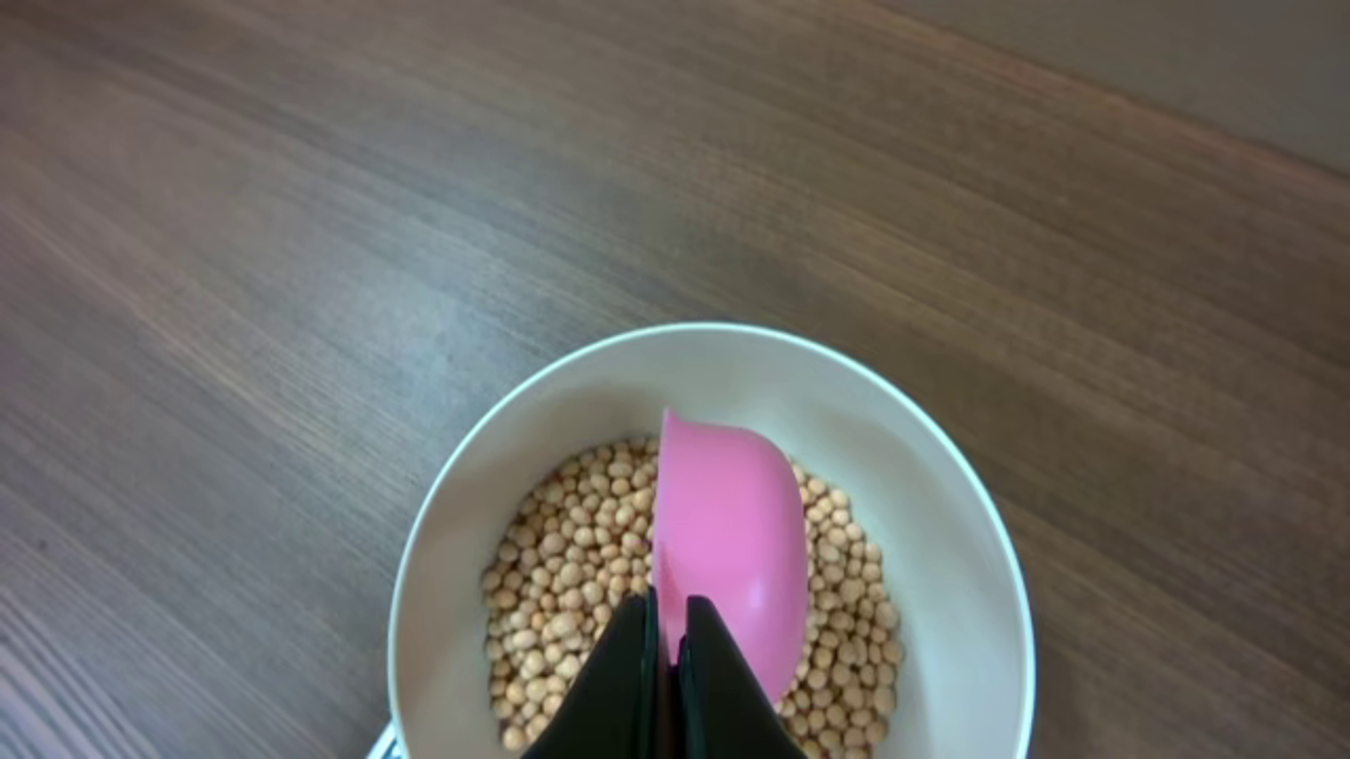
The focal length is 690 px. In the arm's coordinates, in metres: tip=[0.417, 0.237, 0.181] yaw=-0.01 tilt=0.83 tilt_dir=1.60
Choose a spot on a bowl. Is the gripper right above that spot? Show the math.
Bowl: at (739, 376)
Going straight down, the gripper lands at: (693, 654)
Error right in the picture: about 0.018 m
Error up in the picture: about 0.084 m
Picture right, in the arm's axes = (cos(yaw), sin(yaw)) = (cos(-0.01), sin(-0.01)) = (1.000, -0.010)
Picture up, in the arm's axes = (-sin(yaw), cos(yaw)) = (0.010, 1.000)
Move = error right * picture right + error up * picture up = 0.018 * (1.000, -0.010) + 0.084 * (0.010, 1.000) = (0.019, 0.084) m
Target = tip + move = (0.417, 0.237) + (0.019, 0.084) = (0.436, 0.321) m
Length of the move = sqrt(0.019^2 + 0.084^2) = 0.086 m
Lined up (within 0.02 m)? 0.086 >= 0.02, so no
